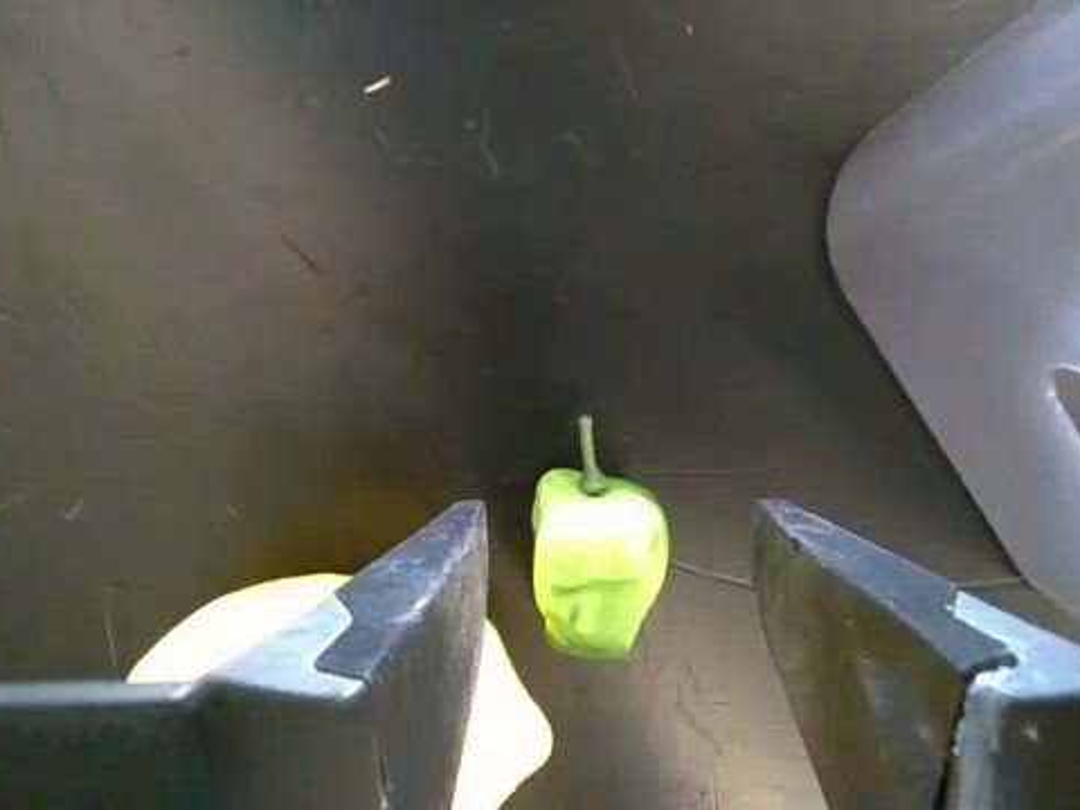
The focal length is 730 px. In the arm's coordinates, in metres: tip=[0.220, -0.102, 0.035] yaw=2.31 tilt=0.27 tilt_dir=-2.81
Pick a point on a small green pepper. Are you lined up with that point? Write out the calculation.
Small green pepper: pixel (597, 561)
Spot straight below the gripper: (606, 493)
Gap right in the image ~ -0.002 m
Gap up in the image ~ -0.011 m
Image right, in the arm's axes = (cos(yaw), sin(yaw)) = (cos(2.31), sin(2.31)) = (-0.674, 0.739)
Image up, in the arm's axes = (-sin(yaw), cos(yaw)) = (-0.739, -0.674)
Move = gap right * image right + gap up * image up = -0.002 * (-0.674, 0.739) + (-0.011) * (-0.739, -0.674) = (0.009, 0.006) m
Target = tip + move = (0.220, -0.102) + (0.009, 0.006) = (0.229, -0.096) m
Distance to move = sqrt(0.009**2 + 0.006**2) = 0.011 m
Lined up (within 0.02 m)? 0.011 < 0.02, so yes
